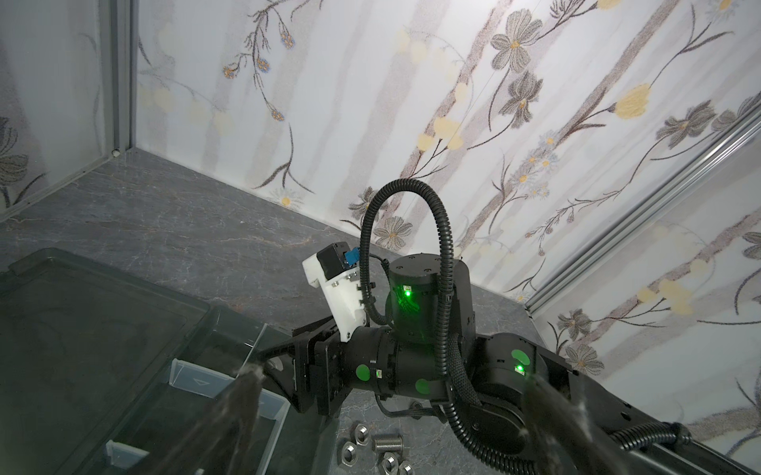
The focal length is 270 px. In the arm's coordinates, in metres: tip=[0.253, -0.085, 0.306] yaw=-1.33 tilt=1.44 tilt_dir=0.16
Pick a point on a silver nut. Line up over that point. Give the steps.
Silver nut: at (350, 449)
Spot straight below the gripper: below the picture
Error right in the picture ≈ 0.123 m
Error up in the picture ≈ 0.084 m
Picture right, in the arm's axes = (cos(yaw), sin(yaw)) = (cos(-1.33), sin(-1.33)) = (0.238, -0.971)
Picture up, in the arm's axes = (-sin(yaw), cos(yaw)) = (0.971, 0.238)
Move = error right · picture right + error up · picture up = 0.123 · (0.238, -0.971) + 0.084 · (0.971, 0.238) = (0.111, -0.099) m
Target = tip + move = (0.253, -0.085) + (0.111, -0.099) = (0.364, -0.184) m
Length of the move = √(0.111² + (-0.099)²) = 0.149 m
Lined up to begin with (within 0.02 m)? 0.149 ≥ 0.02, so no
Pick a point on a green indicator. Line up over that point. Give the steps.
Green indicator: at (363, 371)
Spot straight below the gripper: below the picture
Error right in the picture ≈ 0.058 m
Error up in the picture ≈ 0.088 m
Picture right, in the arm's axes = (cos(yaw), sin(yaw)) = (cos(-1.33), sin(-1.33)) = (0.238, -0.971)
Picture up, in the arm's axes = (-sin(yaw), cos(yaw)) = (0.971, 0.238)
Move = error right · picture right + error up · picture up = 0.058 · (0.238, -0.971) + 0.088 · (0.971, 0.238) = (0.099, -0.035) m
Target = tip + move = (0.253, -0.085) + (0.099, -0.035) = (0.352, -0.120) m
Length of the move = √(0.099² + (-0.035)²) = 0.105 m
Lined up to begin with (within 0.02 m)? 0.105 ≥ 0.02, so no
